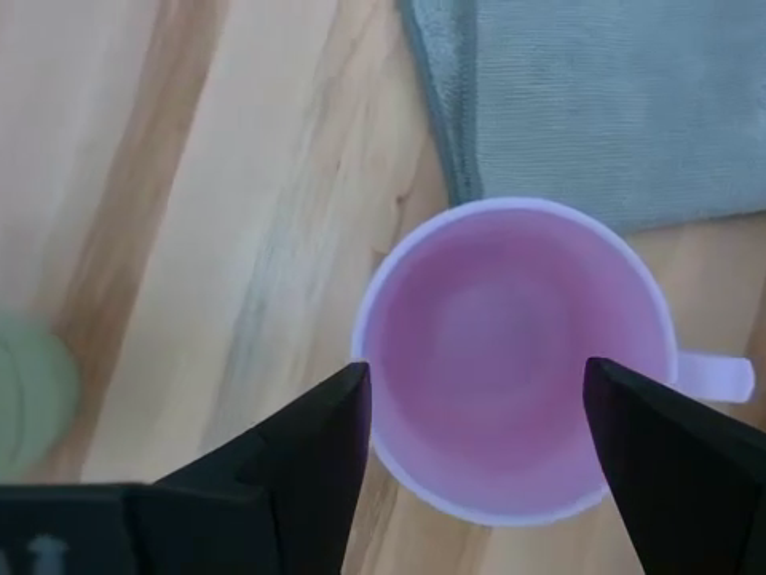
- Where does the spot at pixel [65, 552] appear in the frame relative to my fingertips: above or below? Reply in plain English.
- In the frame, the spot at pixel [65, 552] is below the fingertips.
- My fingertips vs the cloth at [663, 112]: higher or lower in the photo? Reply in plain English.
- The fingertips are lower in the photo.
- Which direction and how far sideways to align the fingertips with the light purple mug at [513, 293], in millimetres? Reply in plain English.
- The side-to-side move that centers the gripper on the light purple mug at [513, 293] is 19 millimetres to the right.
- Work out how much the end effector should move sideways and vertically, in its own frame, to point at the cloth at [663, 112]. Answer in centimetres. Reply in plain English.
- In the end effector's frame, pointing the fingers straight at the cloth at [663, 112] calls for a shift of 9 centimetres to the right and 5 centimetres up.
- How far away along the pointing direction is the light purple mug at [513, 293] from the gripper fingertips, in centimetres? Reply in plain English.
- For the fingertips to be even with the light purple mug at [513, 293], the arm must advance 7 centimetres.
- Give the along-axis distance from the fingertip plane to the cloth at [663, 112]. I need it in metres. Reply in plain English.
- The cloth at [663, 112] lies ahead of the gripper tips, along the gripper axis, by 0.13 metres.
